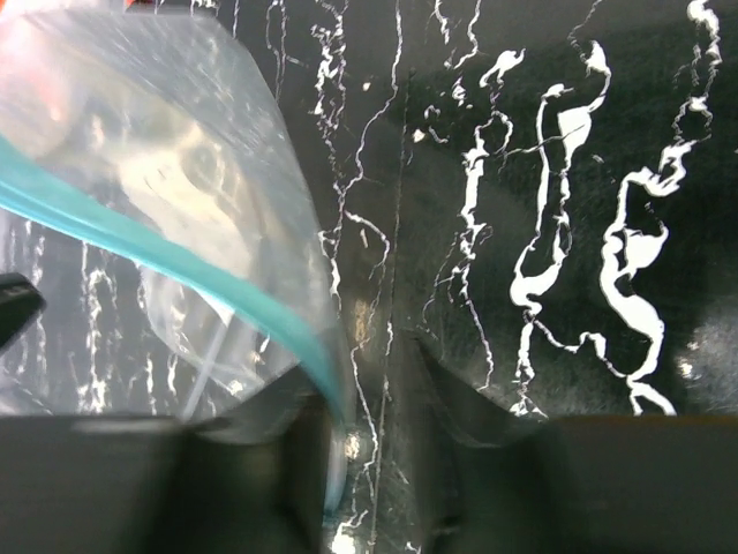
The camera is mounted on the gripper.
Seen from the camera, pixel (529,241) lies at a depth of 21.4 centimetres.
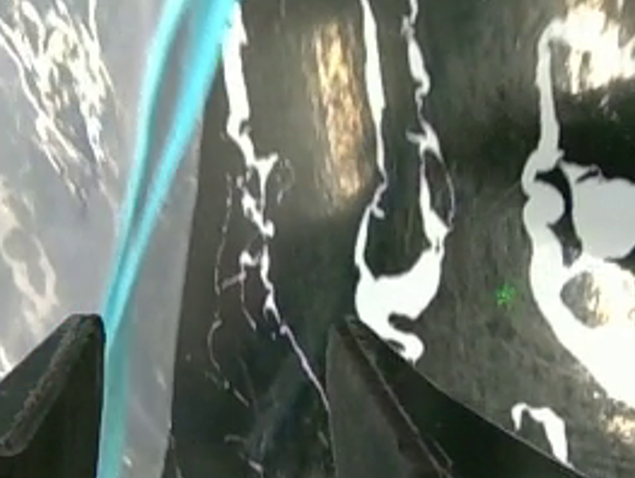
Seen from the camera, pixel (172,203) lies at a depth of 22.5 centimetres.
